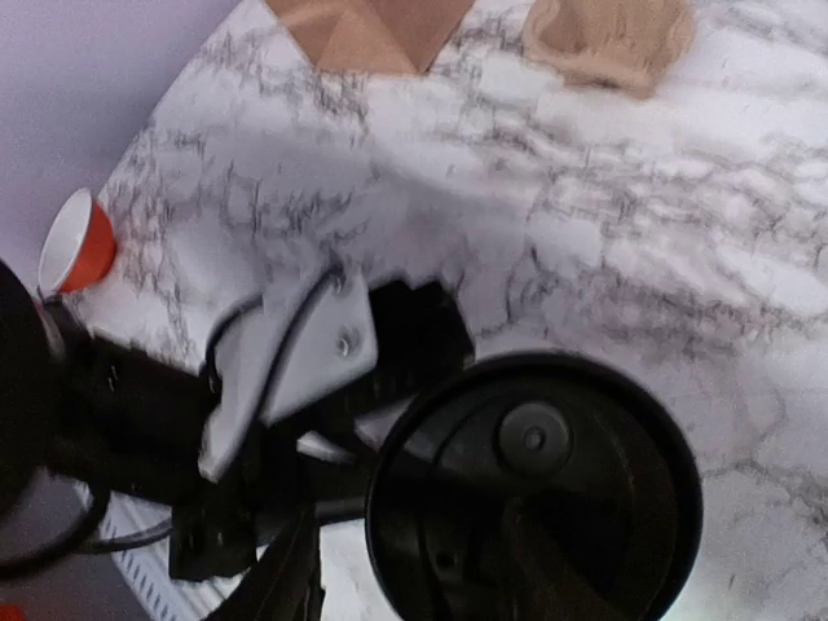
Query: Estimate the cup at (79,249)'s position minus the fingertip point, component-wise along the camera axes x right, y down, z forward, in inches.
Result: (-12.1, -4.2, 9.9)
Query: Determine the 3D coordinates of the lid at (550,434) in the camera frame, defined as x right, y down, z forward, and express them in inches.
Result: (1.7, 1.5, 4.8)
